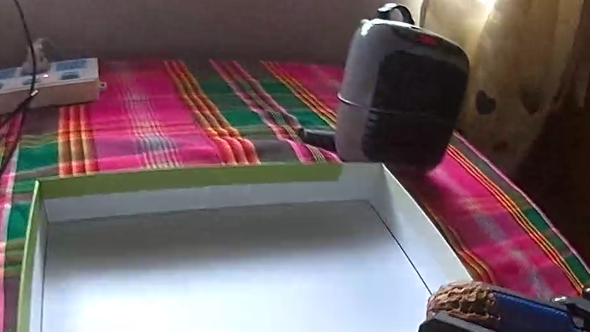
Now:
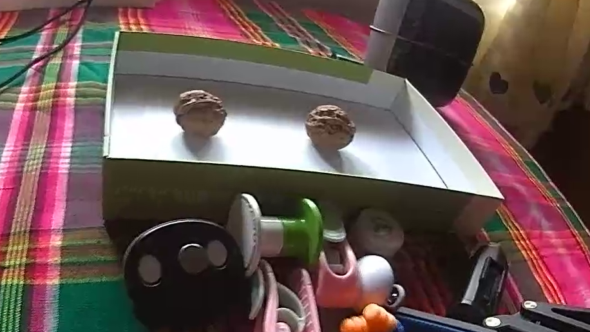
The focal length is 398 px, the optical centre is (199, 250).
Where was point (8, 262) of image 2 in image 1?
out of view
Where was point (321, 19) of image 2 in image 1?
[287, 74]
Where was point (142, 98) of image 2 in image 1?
[73, 260]
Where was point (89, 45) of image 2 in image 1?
[23, 175]
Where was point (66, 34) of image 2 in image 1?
[1, 159]
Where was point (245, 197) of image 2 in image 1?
out of view
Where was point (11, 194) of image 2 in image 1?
out of view
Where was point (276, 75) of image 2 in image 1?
[228, 194]
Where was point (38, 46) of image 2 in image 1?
out of view
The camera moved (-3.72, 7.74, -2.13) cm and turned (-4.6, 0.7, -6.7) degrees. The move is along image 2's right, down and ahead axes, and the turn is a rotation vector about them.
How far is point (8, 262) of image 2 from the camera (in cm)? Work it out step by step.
In image 1: out of view, so can't triangulate
Depth by eye ≈ 15.3 cm
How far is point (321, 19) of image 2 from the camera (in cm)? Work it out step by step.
In image 1: (287, 74)
Lens distortion: too large to triangulate
Depth by eye ≈ 49.4 cm
